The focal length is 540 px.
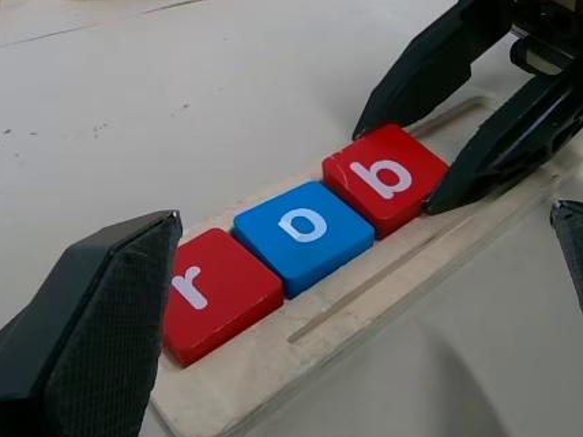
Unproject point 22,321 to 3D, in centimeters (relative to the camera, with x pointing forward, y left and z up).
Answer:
(6.7, 3.2, -1.3)

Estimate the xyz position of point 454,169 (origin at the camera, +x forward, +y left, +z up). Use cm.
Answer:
(16.2, -5.0, 1.5)

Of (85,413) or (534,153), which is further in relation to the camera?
(534,153)

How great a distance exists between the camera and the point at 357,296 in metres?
0.15

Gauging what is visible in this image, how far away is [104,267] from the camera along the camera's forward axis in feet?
0.25

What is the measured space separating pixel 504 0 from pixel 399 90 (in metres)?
0.05

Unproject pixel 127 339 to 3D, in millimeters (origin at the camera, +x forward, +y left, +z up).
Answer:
(78, 23, -17)

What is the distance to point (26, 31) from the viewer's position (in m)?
0.30

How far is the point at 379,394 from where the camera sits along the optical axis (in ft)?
0.42

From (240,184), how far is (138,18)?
176 millimetres

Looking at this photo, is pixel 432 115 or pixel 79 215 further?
pixel 432 115

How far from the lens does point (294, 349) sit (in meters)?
0.14

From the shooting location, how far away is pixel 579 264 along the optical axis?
0.09 metres

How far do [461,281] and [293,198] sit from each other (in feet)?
0.18

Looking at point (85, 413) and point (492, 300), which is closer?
point (85, 413)

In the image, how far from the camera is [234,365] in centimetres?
13.3

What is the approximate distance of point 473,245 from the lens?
15.9cm

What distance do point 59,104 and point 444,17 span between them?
0.17m

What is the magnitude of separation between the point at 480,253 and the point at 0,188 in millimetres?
163

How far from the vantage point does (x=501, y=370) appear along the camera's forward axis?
12.9 cm

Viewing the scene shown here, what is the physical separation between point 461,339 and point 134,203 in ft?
0.37

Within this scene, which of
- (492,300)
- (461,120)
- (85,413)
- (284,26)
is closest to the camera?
(85,413)

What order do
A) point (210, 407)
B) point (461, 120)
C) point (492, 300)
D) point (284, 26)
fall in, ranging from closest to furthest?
1. point (210, 407)
2. point (492, 300)
3. point (461, 120)
4. point (284, 26)
